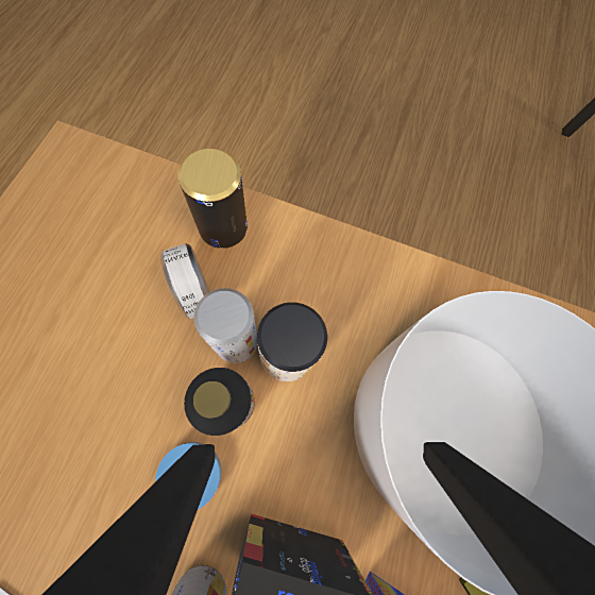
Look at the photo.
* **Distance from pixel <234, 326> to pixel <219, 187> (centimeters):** 15.3
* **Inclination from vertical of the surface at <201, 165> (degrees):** 90
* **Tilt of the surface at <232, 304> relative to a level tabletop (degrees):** 0
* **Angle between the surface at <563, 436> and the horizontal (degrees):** 85
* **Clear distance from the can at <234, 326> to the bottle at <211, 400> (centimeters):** 1.5
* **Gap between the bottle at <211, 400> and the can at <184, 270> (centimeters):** 7.1
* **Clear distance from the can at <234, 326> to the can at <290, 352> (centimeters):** 0.5
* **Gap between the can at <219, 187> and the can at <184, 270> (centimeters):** 2.7
